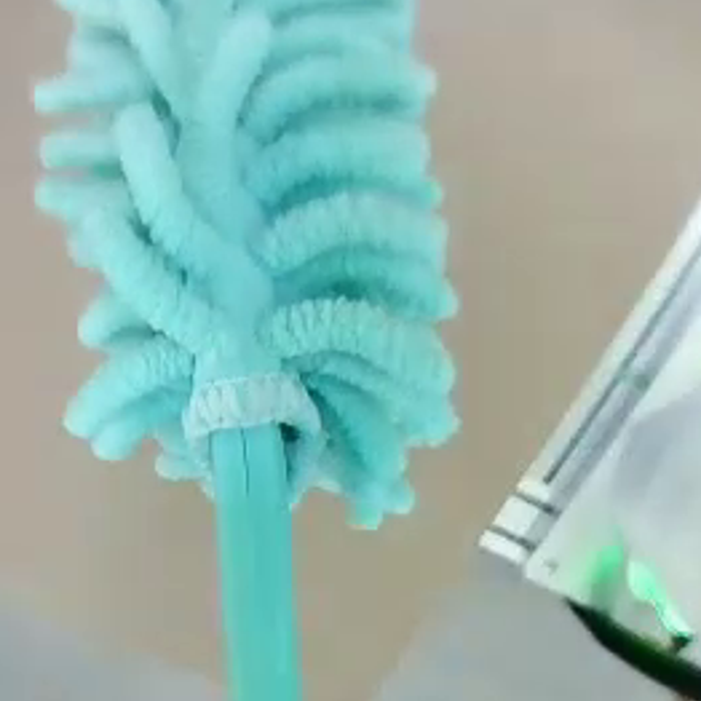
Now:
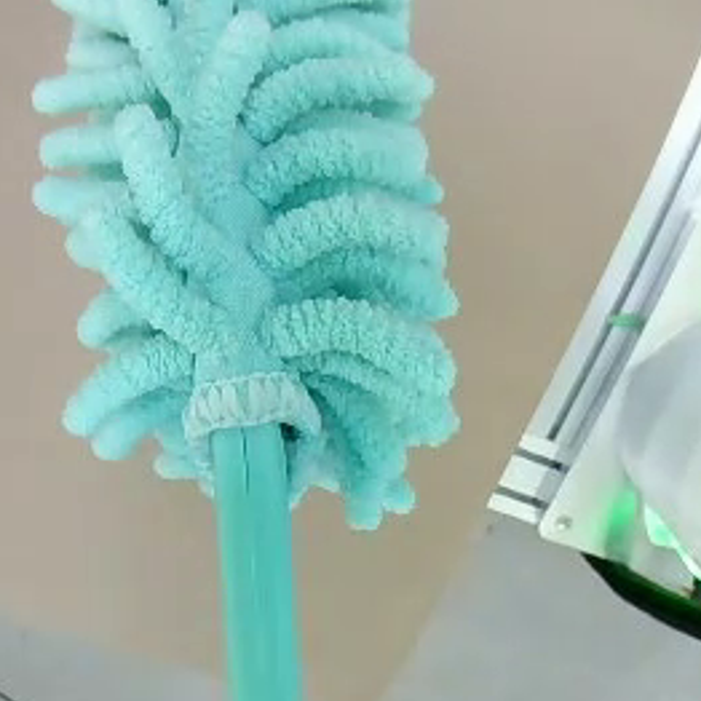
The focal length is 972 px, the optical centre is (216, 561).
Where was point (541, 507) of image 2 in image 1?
[530, 548]
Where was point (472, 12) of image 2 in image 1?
[530, 58]
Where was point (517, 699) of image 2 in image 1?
out of view
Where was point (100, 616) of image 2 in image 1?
[92, 605]
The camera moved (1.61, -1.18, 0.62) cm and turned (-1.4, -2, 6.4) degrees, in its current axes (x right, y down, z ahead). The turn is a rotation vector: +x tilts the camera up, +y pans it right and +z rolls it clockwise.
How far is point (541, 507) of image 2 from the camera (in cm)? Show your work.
Same point in image 1: (530, 548)
Lens distortion: too large to triangulate
Depth by eye ≈ 62.5 cm
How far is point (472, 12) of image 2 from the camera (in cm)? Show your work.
Same point in image 1: (530, 58)
Lens distortion: too large to triangulate
Depth by eye ≈ 34.2 cm
